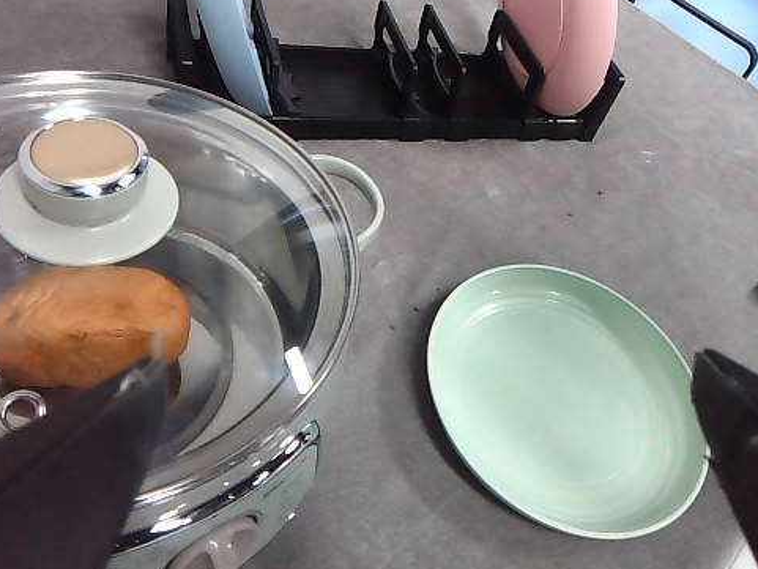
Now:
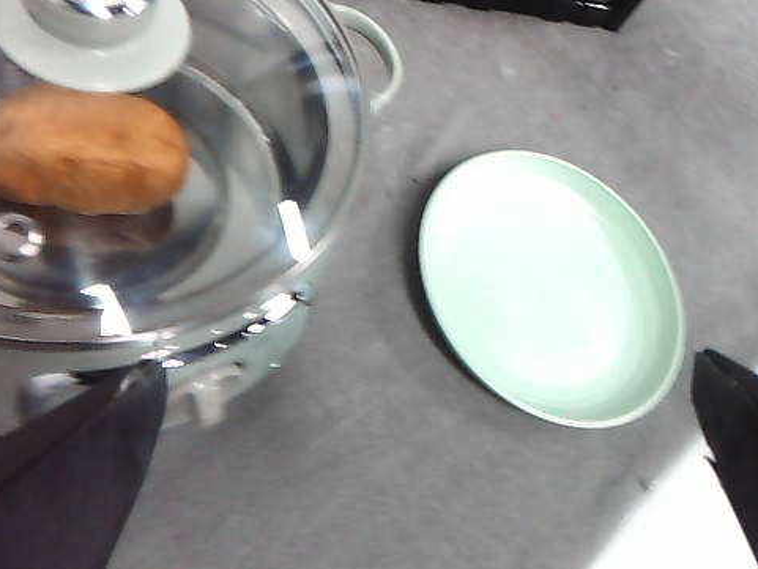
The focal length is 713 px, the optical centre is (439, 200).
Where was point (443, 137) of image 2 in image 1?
[438, 263]
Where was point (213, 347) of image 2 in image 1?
[223, 500]
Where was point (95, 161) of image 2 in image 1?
[100, 333]
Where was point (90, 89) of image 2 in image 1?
[90, 264]
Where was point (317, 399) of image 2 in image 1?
[343, 549]
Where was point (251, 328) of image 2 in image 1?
[260, 476]
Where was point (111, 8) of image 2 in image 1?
[104, 188]
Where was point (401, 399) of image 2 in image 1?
[430, 537]
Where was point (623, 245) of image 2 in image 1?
[632, 343]
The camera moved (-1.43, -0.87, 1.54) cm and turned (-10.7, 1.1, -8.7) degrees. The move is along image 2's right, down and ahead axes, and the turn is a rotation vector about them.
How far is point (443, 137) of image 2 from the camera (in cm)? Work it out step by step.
Same point in image 1: (438, 263)
Lens distortion: small
Corrected for the turn = (438, 263) rotated by (10.7, -1.1, 8.7) degrees = (425, 128)
Disparity in x = 425 - 443 = -18 px
Pixels from centre = 425 - 439 = -14 px
Depth = (focal length * move right - pixels from centre * move ahead) / disparity = (713 * (-1.43) - (-14) * 1.54) / (-18) = (-1019.59 - (-21.56)) / (-18) = -998.03 / (-18) = 55.4 cm
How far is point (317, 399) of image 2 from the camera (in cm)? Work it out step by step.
Same point in image 1: (343, 549)
Lens distortion: small
Corrected for the turn = (343, 549) rotated by (10.7, -1.1, 8.7) degrees = (297, 380)
Disparity in x = 297 - 317 = -20 px
Pixels from centre = 297 - 439 = -142 px
Depth = (focal length * move right - pixels from centre * move ahead) / disparity = (713 * (-1.43) - (-142) * 1.54) / (-20) = (-1019.59 - (-218.68)) / (-20) = -800.91 / (-20) = 40.0 cm
